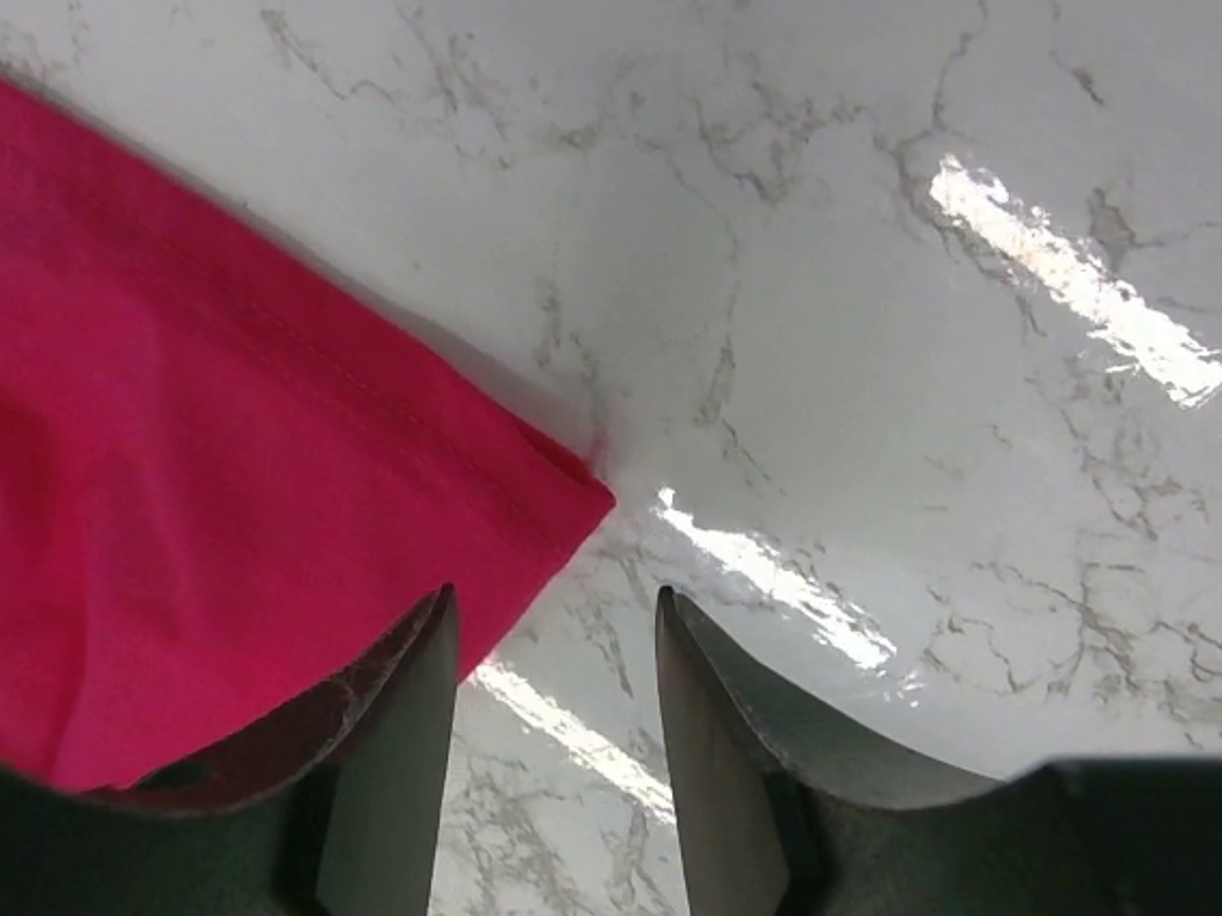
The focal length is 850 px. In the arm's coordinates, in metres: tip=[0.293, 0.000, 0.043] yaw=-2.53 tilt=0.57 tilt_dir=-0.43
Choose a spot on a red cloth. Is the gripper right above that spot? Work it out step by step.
Red cloth: at (173, 473)
Spot straight below the gripper: (599, 543)
Offset right in the image ≈ -0.094 m
Offset up in the image ≈ 0.011 m
Image right, in the arm's axes = (cos(yaw), sin(yaw)) = (cos(-2.53), sin(-2.53)) = (-0.819, -0.574)
Image up, in the arm's axes = (-sin(yaw), cos(yaw)) = (0.574, -0.819)
Move = offset right × image right + offset up × image up = -0.094 × (-0.819, -0.574) + 0.011 × (0.574, -0.819) = (0.083, 0.045) m
Goal = tip + move = (0.293, 0.000) + (0.083, 0.045) = (0.376, 0.045) m
Length of the move = √(0.083² + 0.045²) = 0.094 m
Lined up (within 0.02 m)? 0.094 ≥ 0.02, so no
